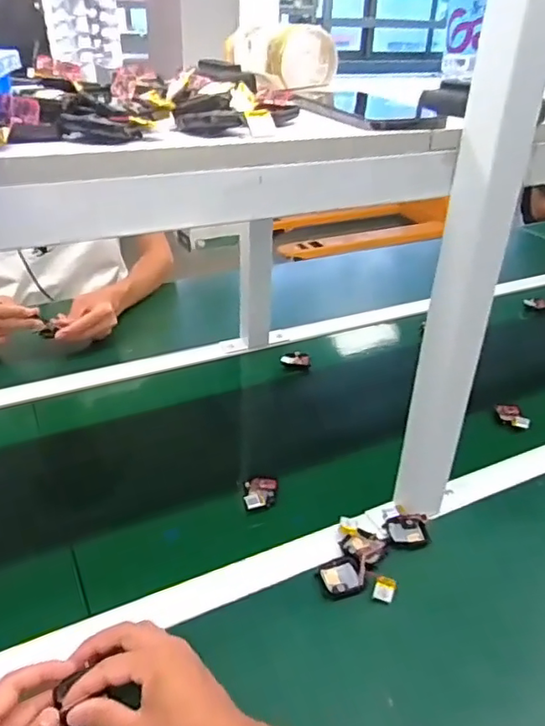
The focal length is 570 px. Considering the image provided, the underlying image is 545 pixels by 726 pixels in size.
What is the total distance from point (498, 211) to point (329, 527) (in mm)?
357

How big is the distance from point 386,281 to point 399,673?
2.201ft

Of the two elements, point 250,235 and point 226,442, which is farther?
point 226,442

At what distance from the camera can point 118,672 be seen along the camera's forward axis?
16.18 inches

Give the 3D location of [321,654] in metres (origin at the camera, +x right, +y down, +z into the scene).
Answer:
(0.048, 0.283, 0.557)

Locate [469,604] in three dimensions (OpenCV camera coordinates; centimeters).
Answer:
(19.1, 23.4, 55.6)

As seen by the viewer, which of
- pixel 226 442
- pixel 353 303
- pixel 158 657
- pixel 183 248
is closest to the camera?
pixel 158 657

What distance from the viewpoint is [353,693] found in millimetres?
540

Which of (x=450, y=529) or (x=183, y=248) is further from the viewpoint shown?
(x=183, y=248)

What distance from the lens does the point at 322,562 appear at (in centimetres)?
59.1

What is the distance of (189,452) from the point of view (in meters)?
1.340

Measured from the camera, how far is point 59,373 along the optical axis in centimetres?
97.4

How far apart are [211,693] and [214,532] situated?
0.718ft

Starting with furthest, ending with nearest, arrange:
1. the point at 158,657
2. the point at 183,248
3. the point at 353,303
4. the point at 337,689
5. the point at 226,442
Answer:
the point at 183,248 → the point at 226,442 → the point at 353,303 → the point at 337,689 → the point at 158,657

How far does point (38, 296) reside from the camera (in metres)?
1.117

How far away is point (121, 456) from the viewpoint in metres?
1.312

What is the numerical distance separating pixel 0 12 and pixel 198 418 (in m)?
0.846

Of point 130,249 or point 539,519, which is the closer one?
point 539,519

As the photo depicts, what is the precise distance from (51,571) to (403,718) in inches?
14.31

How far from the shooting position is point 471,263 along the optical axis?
494mm

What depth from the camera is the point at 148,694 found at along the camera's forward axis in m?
0.395

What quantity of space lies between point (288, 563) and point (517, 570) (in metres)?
0.233

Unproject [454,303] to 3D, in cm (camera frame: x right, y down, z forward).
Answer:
(16.4, -5.4, 51.9)
